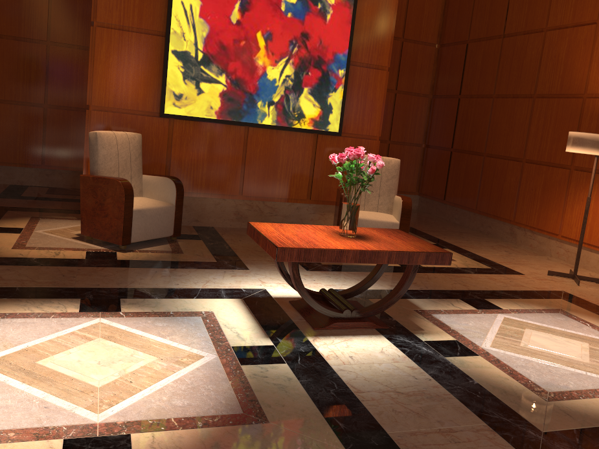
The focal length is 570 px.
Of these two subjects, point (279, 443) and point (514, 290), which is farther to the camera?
point (514, 290)

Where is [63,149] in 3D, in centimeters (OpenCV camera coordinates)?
(-314, -100, 765)

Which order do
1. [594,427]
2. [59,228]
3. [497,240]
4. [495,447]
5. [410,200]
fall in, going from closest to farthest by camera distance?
[495,447]
[594,427]
[59,228]
[410,200]
[497,240]

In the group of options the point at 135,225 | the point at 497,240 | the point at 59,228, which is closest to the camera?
the point at 135,225

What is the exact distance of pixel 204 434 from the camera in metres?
2.28

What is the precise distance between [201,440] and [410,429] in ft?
2.93

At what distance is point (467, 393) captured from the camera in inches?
114

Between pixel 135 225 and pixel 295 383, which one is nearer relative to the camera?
pixel 295 383

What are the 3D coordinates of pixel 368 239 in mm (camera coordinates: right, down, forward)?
(457, 95, 3778)

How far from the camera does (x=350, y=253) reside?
3.40 meters

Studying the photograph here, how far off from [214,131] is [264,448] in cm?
431

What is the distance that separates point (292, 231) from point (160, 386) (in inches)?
56.9

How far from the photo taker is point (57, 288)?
12.4 ft

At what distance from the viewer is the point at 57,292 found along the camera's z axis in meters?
3.71

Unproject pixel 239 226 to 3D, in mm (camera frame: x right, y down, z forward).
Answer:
(-669, 24, 6395)

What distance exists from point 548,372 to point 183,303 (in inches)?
88.1

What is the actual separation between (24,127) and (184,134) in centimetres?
281

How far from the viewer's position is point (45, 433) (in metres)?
2.17

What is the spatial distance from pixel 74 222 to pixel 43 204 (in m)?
1.04

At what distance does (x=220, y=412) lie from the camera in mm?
2458

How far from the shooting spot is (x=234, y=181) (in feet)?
20.5

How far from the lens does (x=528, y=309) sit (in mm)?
4474

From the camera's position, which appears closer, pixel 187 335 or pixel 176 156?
pixel 187 335
